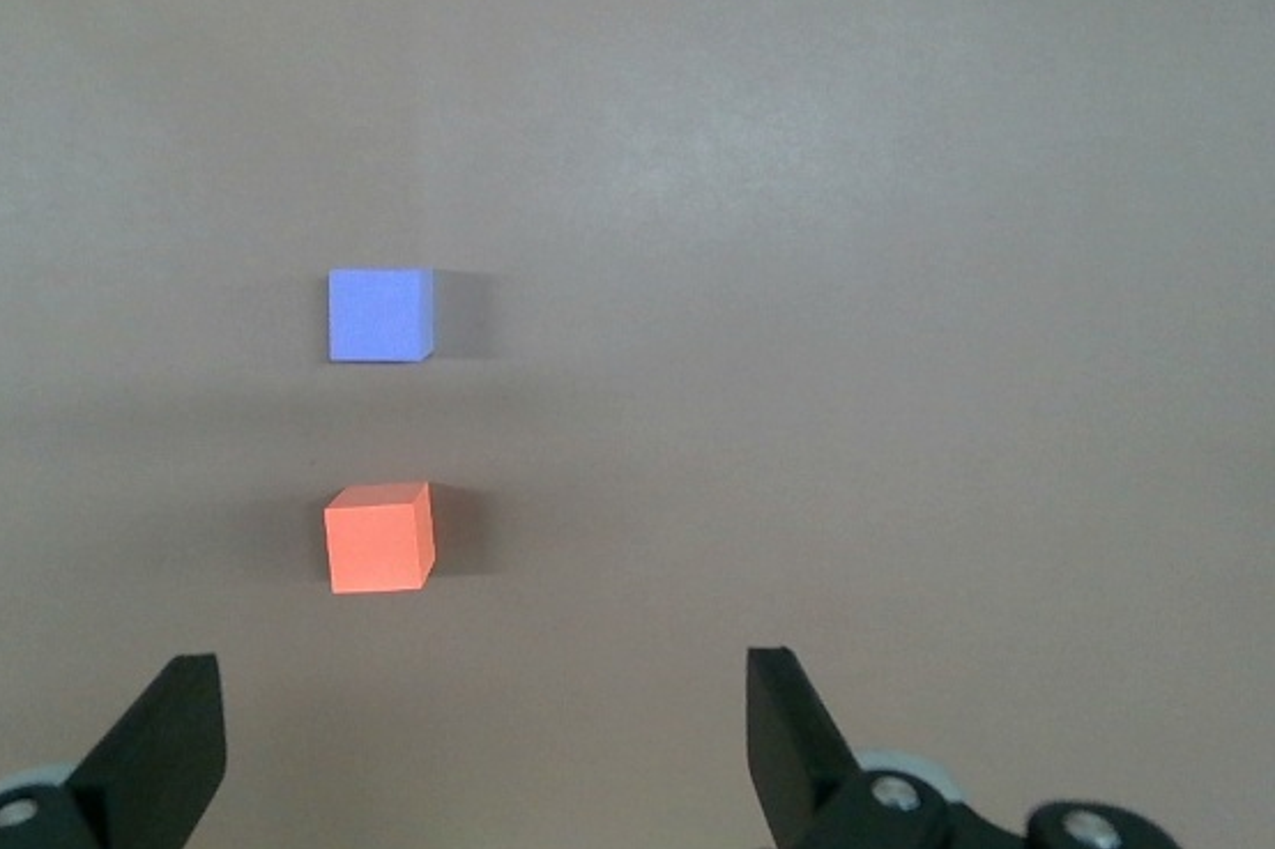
<question>To put the orange block seen at (378, 523) at the image centre by sliding the object itself, should it move left or right?</question>
<answer>right</answer>
<question>Splitting the image down the middle and listing items per half, on which half's list, left or right, does the orange block seen at (378, 523) appear?</question>
<answer>left</answer>
<question>Suppose a toy car drives from the blue block seen at (383, 309) straight to the photo's left side. Does it have to cross the middle of the photo?</question>
<answer>no</answer>
